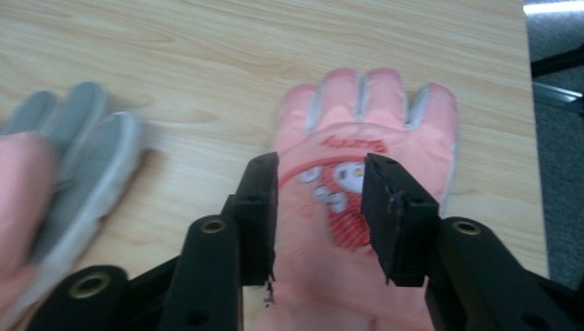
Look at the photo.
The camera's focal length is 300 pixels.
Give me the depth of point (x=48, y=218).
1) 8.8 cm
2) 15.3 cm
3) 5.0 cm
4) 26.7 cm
2) 15.3 cm
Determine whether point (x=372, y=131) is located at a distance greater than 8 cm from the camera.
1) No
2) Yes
2) Yes
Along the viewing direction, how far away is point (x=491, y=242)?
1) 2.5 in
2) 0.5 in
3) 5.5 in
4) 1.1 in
1) 2.5 in
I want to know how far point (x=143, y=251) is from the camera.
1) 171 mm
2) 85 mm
1) 171 mm
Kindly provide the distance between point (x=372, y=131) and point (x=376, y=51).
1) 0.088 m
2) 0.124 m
2) 0.124 m
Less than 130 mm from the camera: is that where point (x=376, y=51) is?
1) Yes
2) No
2) No
